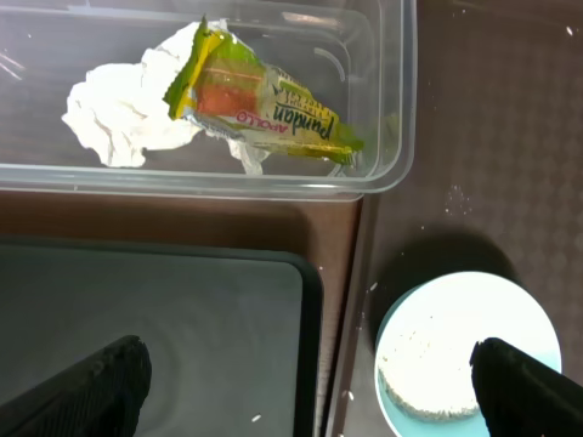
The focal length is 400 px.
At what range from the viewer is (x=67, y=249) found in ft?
0.912

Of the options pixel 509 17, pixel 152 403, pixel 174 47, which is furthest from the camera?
pixel 509 17

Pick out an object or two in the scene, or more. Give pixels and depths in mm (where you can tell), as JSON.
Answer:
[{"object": "clear tub", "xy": [386, 134]}, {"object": "snack wrapper", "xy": [265, 109], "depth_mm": 244}, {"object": "black tray bin", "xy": [112, 328], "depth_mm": 276}, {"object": "white tissue", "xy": [112, 109], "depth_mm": 245}]

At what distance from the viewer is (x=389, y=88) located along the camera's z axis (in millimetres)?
198

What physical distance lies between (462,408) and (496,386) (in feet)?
0.772

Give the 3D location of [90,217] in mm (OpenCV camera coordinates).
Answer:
(-140, 0, 282)

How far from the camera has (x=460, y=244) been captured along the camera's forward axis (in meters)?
0.289

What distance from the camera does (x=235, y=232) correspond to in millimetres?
284

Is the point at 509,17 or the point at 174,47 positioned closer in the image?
the point at 174,47

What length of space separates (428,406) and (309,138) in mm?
208

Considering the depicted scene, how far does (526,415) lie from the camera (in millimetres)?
74

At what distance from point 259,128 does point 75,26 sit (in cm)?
16.3

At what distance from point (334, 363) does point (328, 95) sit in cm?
19.5

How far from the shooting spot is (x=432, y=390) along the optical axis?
28.0cm

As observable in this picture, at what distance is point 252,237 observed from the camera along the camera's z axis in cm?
28.5

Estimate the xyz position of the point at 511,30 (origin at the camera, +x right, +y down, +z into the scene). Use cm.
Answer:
(17.3, -14.7, 29.8)

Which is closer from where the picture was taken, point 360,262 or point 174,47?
point 174,47

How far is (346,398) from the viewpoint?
0.923ft
